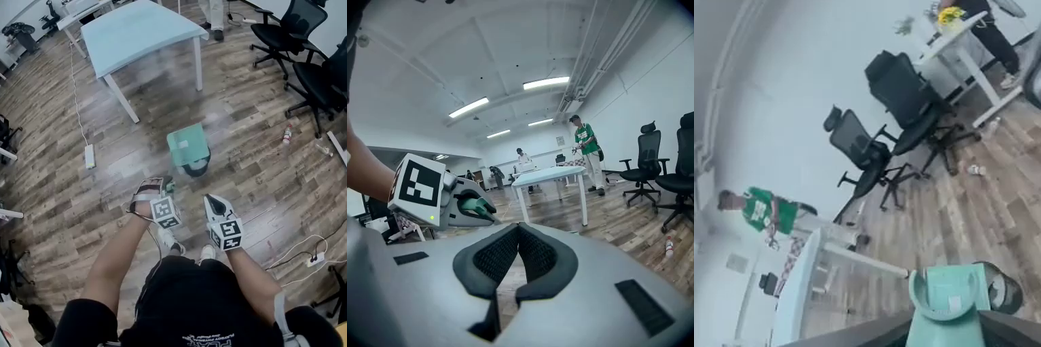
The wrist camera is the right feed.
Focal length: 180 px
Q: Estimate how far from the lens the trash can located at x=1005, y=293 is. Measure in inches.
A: approx. 15.3in
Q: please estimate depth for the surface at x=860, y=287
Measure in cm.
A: approx. 183.6cm
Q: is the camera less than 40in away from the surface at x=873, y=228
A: no
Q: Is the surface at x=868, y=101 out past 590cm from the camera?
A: no
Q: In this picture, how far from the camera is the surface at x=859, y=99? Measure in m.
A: approx. 2.884m
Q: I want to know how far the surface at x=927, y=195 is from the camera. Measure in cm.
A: approx. 161.7cm
